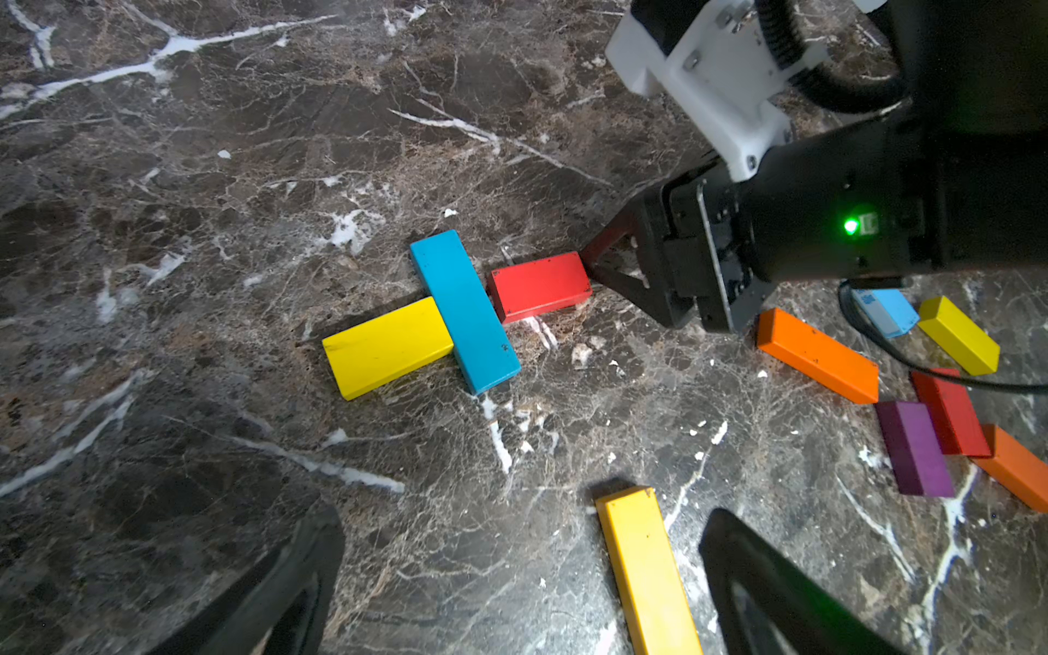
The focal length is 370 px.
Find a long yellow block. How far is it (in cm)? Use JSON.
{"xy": [645, 566], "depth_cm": 18.6}
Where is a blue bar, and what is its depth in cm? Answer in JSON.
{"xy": [464, 311], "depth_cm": 20.8}
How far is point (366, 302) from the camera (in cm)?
21.2
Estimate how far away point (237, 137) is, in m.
0.23
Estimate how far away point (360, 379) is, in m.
0.18
